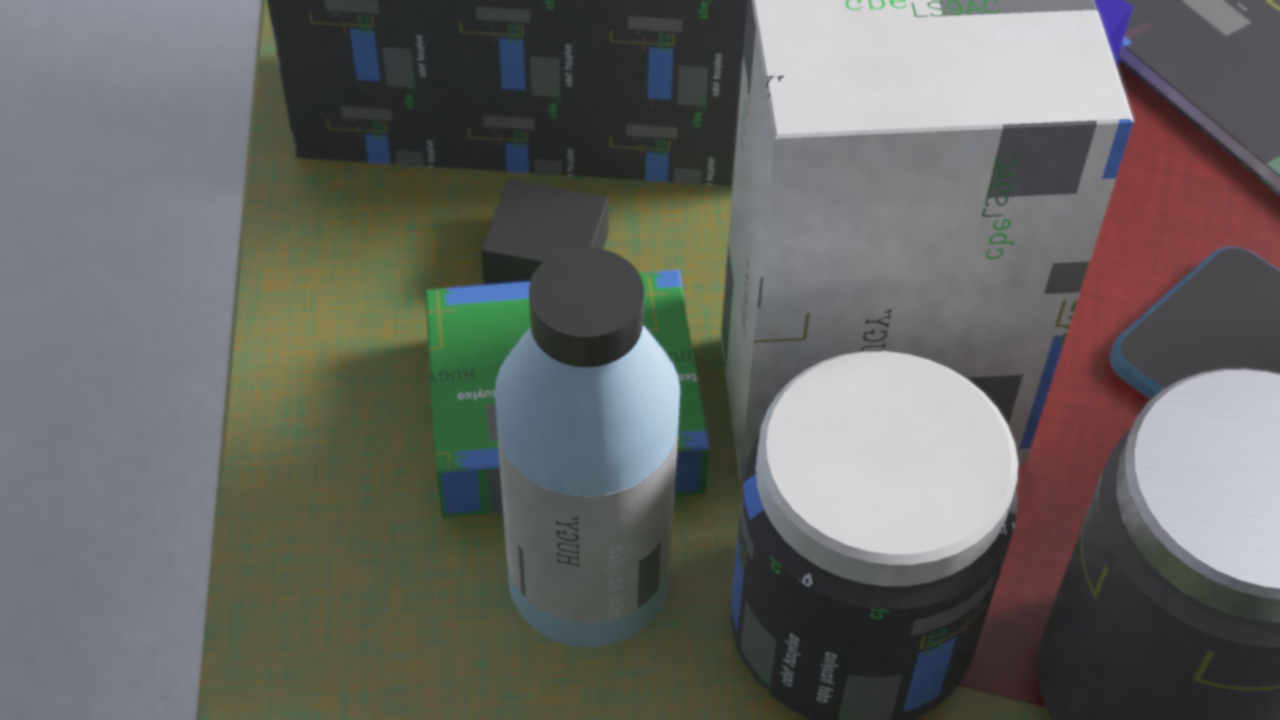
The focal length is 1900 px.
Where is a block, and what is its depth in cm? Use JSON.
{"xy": [539, 229], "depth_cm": 66.8}
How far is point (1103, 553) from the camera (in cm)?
50.6
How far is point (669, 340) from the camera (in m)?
0.629
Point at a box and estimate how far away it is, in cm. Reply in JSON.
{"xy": [916, 192], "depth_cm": 52.1}
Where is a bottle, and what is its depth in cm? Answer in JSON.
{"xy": [587, 453], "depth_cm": 51.0}
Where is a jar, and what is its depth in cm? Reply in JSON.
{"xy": [871, 537], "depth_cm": 50.1}
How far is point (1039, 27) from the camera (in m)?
0.526
